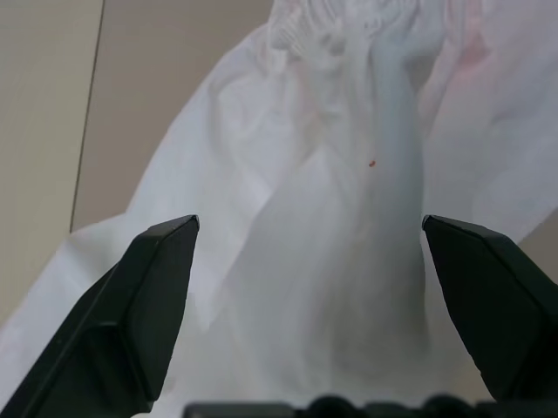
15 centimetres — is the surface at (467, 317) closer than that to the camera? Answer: yep
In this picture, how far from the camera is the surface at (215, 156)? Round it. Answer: Estimated at 19 centimetres.
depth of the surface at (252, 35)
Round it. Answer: Looks like 20 centimetres.
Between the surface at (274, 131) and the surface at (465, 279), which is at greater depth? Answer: It would be the surface at (274, 131).
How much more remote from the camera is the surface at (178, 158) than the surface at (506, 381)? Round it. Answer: 13 centimetres behind.
